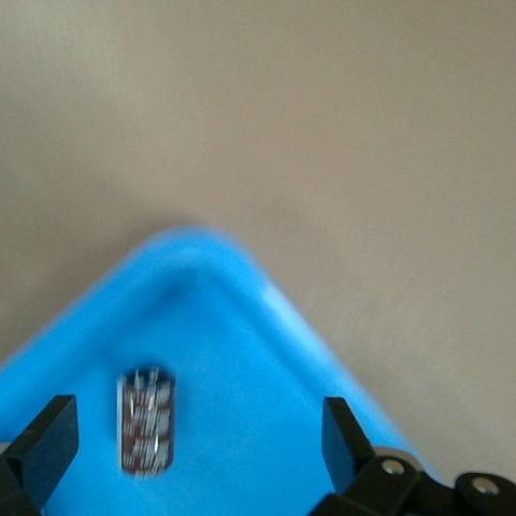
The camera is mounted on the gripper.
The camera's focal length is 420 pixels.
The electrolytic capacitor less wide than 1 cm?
No

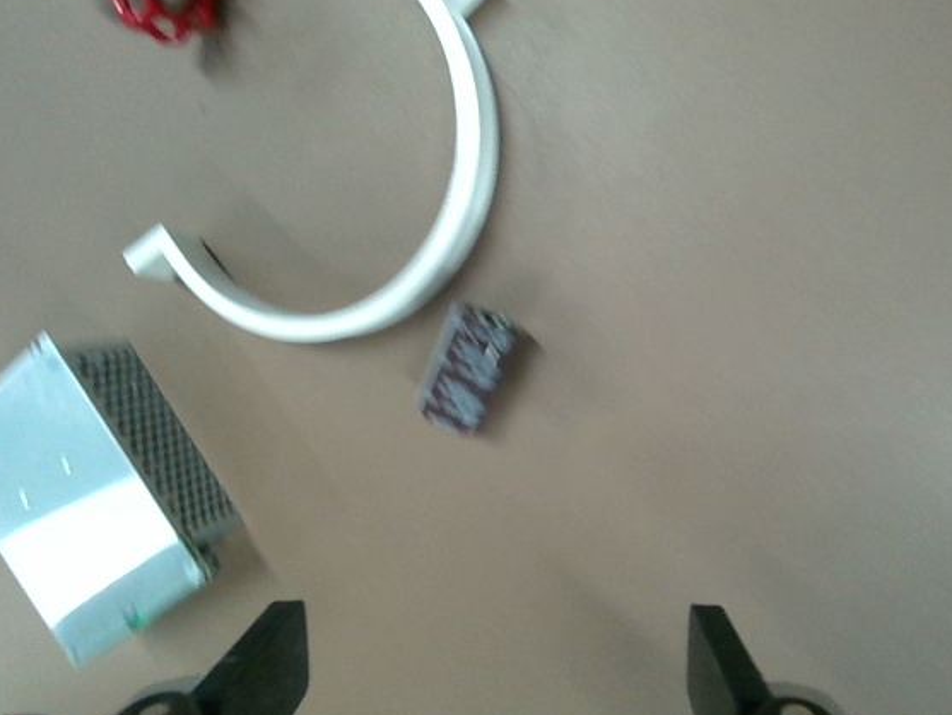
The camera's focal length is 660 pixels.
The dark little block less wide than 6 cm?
Yes

